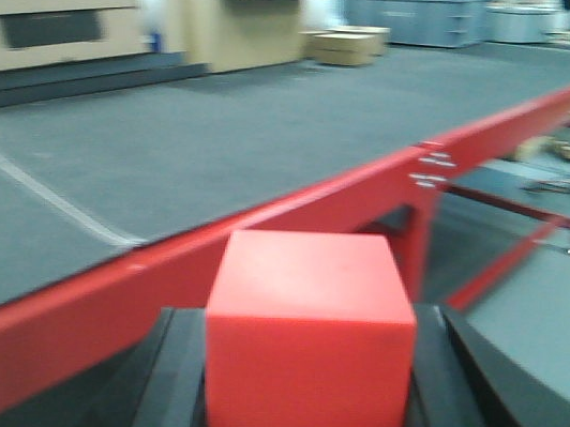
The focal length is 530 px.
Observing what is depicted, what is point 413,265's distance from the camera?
1.08 m

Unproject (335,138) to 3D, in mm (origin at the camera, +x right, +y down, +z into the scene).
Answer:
(104, -154, 1069)

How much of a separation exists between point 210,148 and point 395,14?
1.61m

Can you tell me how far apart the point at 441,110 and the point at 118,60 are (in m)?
0.86

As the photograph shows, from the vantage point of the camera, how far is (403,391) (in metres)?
0.09

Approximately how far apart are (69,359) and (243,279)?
551 millimetres

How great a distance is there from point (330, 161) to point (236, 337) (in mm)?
872

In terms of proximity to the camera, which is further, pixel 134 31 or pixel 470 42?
pixel 470 42

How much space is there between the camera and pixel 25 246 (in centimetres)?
66.8

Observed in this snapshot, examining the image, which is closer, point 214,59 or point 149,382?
point 149,382

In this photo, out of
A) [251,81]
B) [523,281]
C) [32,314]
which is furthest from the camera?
[523,281]

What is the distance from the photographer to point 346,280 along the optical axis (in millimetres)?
99

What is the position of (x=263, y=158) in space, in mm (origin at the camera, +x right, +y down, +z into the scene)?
(-40, -101, 965)

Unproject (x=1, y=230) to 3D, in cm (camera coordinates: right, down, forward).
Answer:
(-37.3, 2.2, 70.9)

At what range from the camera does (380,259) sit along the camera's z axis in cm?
10.8

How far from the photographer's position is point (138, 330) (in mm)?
630

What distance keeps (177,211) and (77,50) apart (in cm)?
80.7

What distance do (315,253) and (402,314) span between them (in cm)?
2.4

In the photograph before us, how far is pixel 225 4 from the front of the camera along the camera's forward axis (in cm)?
158.9

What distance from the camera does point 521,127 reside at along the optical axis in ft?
4.02

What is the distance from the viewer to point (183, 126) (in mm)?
1159

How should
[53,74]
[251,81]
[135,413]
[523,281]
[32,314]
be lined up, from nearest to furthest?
[135,413] → [32,314] → [53,74] → [251,81] → [523,281]

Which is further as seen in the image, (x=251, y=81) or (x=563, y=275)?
(x=563, y=275)
